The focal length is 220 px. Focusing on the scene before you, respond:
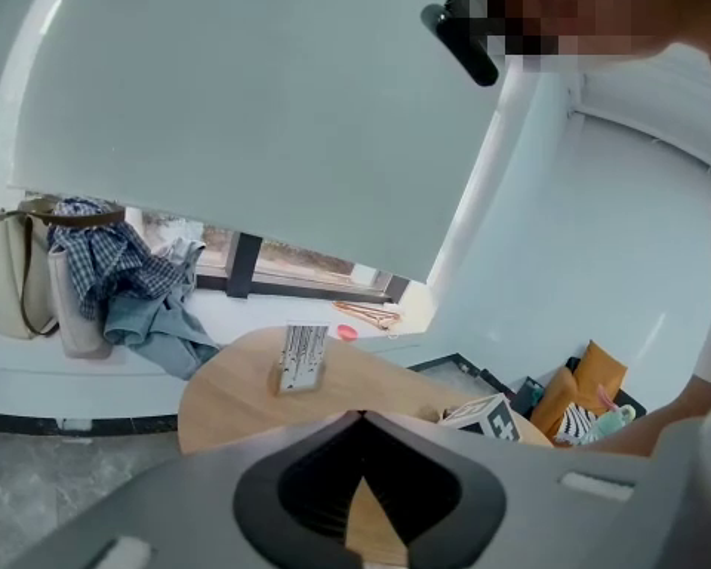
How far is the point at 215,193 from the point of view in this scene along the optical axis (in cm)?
54.6

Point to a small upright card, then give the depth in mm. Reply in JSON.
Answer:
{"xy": [304, 356], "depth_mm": 396}

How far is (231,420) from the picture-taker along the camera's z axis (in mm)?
281

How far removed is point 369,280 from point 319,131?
0.976 m

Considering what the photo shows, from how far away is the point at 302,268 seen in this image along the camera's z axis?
42.92 inches

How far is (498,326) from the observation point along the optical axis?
1751 millimetres

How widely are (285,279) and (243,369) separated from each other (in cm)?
59.7

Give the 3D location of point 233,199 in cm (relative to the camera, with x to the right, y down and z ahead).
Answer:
(-34.8, -24.7, 58.0)

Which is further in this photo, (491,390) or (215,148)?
(491,390)

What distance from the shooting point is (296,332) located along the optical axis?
37.7 centimetres

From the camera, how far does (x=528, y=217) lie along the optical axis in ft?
4.872

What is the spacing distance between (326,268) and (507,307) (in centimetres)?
158.7

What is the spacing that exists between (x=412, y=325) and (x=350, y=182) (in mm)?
813

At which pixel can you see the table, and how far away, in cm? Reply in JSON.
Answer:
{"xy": [236, 388], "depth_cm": 34.0}

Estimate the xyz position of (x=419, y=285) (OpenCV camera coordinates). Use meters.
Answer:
(0.370, 0.002, 1.253)

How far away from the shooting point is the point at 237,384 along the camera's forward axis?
350mm

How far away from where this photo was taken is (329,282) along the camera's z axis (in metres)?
1.155

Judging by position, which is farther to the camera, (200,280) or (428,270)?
(428,270)

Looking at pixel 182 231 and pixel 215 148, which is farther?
pixel 182 231
